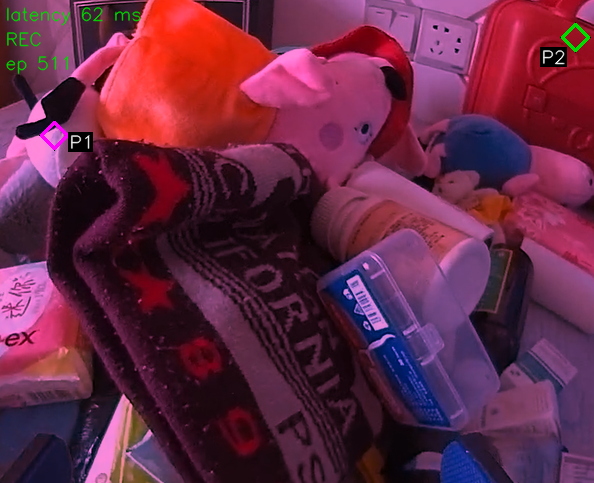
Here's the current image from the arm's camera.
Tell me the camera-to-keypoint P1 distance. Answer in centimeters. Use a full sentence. The depth of keypoint P1 is 23.7 cm.
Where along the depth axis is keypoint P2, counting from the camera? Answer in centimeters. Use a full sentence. Looking through the camera, keypoint P2 is about 40.7 cm away.
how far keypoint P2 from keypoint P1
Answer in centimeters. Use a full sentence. The vector from keypoint P2 to keypoint P1 has a length of 52.5 cm.
